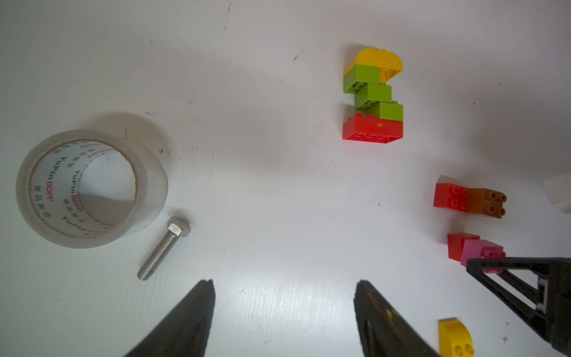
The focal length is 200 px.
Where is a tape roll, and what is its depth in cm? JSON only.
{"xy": [54, 212], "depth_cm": 17.5}
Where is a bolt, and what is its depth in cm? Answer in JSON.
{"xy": [177, 226], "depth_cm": 20.1}
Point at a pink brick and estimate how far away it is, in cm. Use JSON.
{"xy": [478, 248], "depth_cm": 24.2}
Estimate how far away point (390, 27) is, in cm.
28.3
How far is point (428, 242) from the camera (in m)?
0.275
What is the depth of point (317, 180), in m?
0.252
